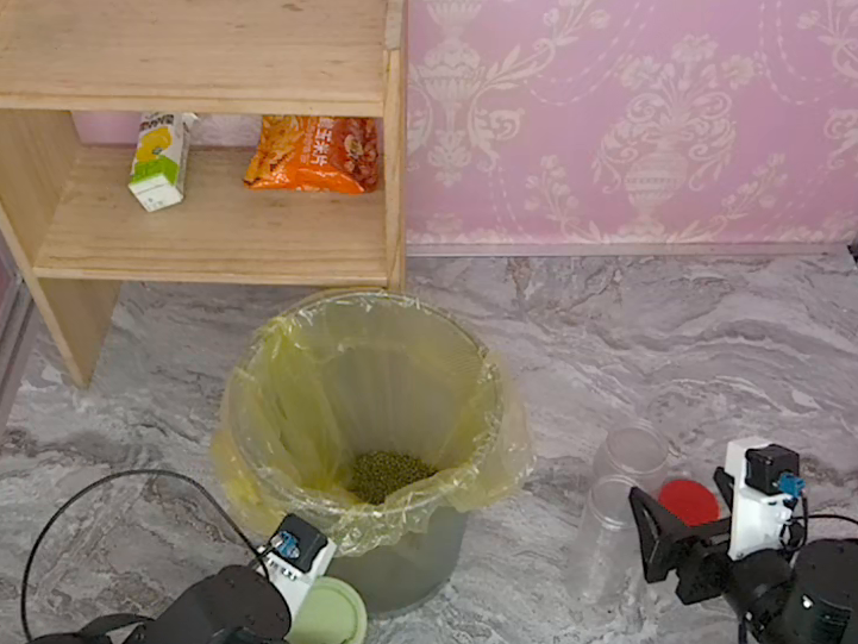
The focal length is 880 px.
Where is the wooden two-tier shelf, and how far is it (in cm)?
(127, 130), 99.0 cm
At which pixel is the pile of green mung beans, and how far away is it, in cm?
(368, 471), 98.5 cm
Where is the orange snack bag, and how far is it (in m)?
(294, 154), 0.966 m
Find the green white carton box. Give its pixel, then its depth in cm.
(157, 179), 94.3 cm
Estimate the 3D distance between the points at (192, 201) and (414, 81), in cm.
30.1
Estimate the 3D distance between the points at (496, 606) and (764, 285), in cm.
59.9
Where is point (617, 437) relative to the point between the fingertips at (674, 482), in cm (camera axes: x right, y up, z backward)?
-2.5, 2.8, -10.8
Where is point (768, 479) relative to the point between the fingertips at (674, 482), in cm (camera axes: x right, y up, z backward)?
2.6, 2.6, 14.1
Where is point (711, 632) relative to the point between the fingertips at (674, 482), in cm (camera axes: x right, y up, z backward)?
6.8, -16.8, -9.9
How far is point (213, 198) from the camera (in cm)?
99.2
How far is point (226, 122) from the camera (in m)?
1.09
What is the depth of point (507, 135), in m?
1.11
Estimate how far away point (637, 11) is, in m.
0.98
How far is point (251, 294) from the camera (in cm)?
118.4
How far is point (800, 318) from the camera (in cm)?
115.3
